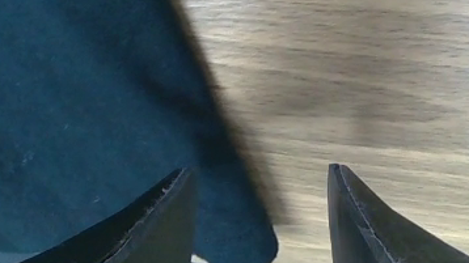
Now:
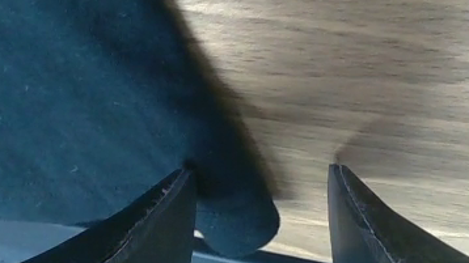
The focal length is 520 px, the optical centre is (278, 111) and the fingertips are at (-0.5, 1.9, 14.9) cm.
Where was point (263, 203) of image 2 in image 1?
[264, 228]
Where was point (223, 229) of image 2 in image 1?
[230, 254]
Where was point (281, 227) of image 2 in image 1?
[279, 250]
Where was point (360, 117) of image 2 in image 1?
[351, 150]
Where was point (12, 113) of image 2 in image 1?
[46, 149]
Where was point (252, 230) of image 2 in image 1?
[255, 254]
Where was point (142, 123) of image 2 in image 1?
[165, 161]
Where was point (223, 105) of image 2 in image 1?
[236, 141]
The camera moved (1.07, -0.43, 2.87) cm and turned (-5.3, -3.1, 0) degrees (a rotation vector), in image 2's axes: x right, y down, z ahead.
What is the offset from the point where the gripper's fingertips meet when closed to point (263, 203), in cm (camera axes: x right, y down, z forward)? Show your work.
In image 1: (264, 228)
Lens distortion: small
Corrected for the turn = (264, 228) rotated by (5.3, 3.1, 0) degrees = (292, 178)
Parallax in x = 292 - 263 = 29 px
Pixels from centre = 292 - 278 = 14 px
Depth = (focal length * move right - pixels from centre * move ahead) / parallax = (520 * 1.07 - 14 * 2.87) / 29 = (556.4 - 40.18) / 29 = 516.22 / 29 = 17.8 cm
Right of the camera = (x - centre x) * depth / focal length = (263 - 278) * 17.8 / 520 = -0.5 cm
Down from the camera = (y - centre y) * depth / focal length = (203 - 111) * 17.8 / 520 = 3.1 cm
Offset = (right, down, depth) - fingertips = (-0.5, 3.1, 17.8) - (-0.5, 1.9, 14.9) = (0.0, 1.2, 2.9) cm
Is that point where the fingertips would close? no
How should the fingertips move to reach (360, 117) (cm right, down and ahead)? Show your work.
In image 1: (351, 150)
Lens distortion: small
Corrected for the turn = (351, 150) rotated by (5.3, 3.1, 0) degrees = (380, 102)
Parallax in x = 380 - 360 = 20 px
Pixels from centre = 380 - 278 = 102 px
Depth = (focal length * move right - pixels from centre * move ahead) / parallax = (520 * 1.07 - 102 * 2.87) / 20 = (556.4 - 292.74) / 20 = 263.66 / 20 = 13.2 cm
Right of the camera = (x - centre x) * depth / focal length = (360 - 278) * 13.2 / 520 = 2.1 cm
Down from the camera = (y - centre y) * depth / focal length = (117 - 111) * 13.2 / 520 = 0.2 cm
Offset = (right, down, depth) - fingertips = (2.1, 0.2, 13.2) - (-0.5, 1.9, 14.9) = (2.6, -1.7, -1.7) cm
Is that point where the fingertips would close? no
